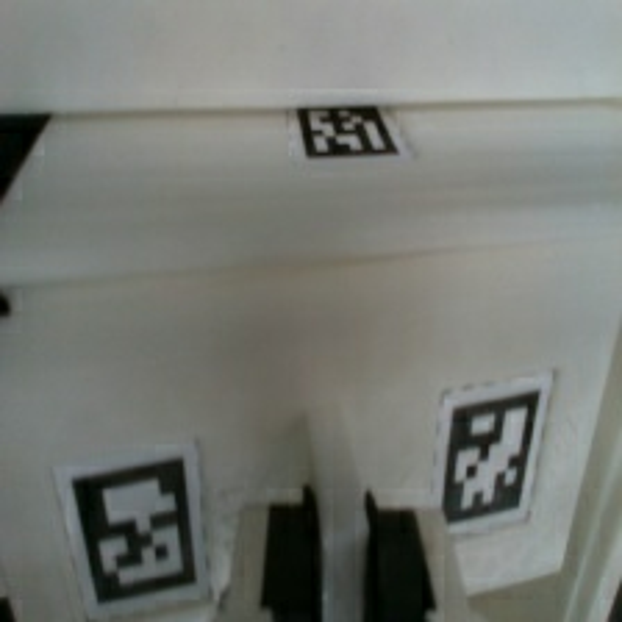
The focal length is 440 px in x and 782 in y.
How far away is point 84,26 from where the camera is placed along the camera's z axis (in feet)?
0.284
